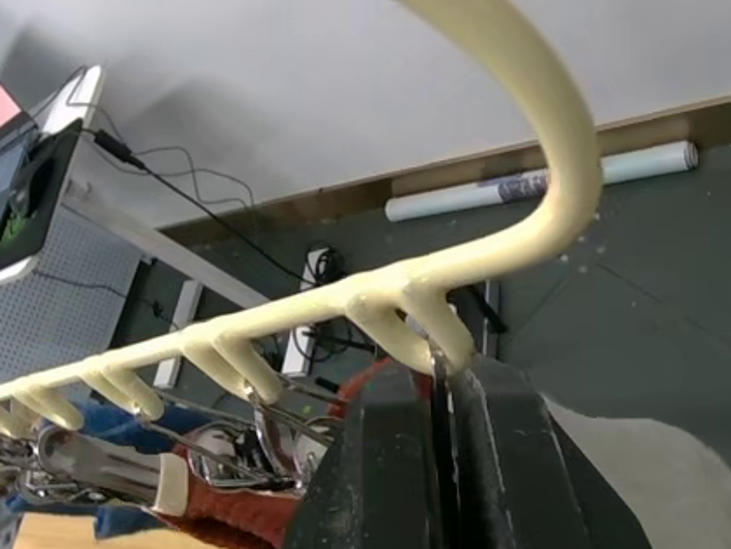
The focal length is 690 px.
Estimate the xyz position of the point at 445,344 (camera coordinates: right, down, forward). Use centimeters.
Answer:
(1.0, 0.9, 8.8)

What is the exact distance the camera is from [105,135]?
1003 millimetres

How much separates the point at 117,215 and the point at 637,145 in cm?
85.5

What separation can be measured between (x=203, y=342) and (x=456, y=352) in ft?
0.13

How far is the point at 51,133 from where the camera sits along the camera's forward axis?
3.661ft

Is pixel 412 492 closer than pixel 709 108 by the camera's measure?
Yes

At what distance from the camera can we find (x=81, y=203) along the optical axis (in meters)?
1.07

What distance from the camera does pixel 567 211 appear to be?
0.08 m

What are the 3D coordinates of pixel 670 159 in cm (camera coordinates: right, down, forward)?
(48.2, -18.2, 107.2)

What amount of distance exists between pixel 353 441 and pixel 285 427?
0.103 feet

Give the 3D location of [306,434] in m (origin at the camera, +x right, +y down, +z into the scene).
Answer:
(-0.009, 0.024, 0.099)

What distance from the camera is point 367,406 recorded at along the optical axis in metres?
0.08

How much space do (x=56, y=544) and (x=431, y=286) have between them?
1.889ft

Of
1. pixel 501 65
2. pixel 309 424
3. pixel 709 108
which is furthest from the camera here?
pixel 709 108

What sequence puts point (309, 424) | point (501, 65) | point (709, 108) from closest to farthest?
point (501, 65)
point (309, 424)
point (709, 108)

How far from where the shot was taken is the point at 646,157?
1096 mm

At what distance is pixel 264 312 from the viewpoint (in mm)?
99

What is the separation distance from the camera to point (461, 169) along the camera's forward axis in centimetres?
127.3

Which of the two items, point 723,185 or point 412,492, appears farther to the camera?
point 723,185

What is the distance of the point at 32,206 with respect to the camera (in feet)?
3.37
